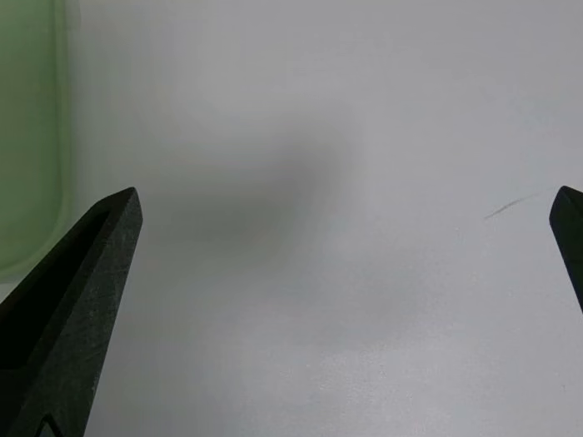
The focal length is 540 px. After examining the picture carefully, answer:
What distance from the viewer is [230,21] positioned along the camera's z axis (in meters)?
0.251

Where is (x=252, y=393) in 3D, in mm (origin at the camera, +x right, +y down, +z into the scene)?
(-17, 78, 240)

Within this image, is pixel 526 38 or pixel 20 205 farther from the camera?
pixel 526 38

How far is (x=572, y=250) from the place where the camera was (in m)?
0.112

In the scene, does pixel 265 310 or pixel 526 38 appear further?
pixel 526 38

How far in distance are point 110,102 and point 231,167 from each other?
0.061 m

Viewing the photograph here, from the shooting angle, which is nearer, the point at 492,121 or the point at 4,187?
the point at 4,187

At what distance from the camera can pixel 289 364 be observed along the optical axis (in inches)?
9.55

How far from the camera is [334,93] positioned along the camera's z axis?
0.253 meters

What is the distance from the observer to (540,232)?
0.257 m

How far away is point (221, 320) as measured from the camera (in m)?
0.241

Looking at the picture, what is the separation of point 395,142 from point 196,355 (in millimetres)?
134

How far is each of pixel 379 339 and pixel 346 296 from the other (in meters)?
0.025

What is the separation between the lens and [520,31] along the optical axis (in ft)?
0.866

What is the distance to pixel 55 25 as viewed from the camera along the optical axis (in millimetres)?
242

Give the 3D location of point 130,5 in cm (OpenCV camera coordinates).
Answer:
(-7.3, -9.7, 24.8)

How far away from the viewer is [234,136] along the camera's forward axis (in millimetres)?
248

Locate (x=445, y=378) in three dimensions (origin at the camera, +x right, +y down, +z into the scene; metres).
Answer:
(0.071, 0.074, 0.249)

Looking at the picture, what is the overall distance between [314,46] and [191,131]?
7.0 centimetres

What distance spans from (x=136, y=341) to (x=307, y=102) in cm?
13.3

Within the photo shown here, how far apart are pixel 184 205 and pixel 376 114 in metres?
0.099
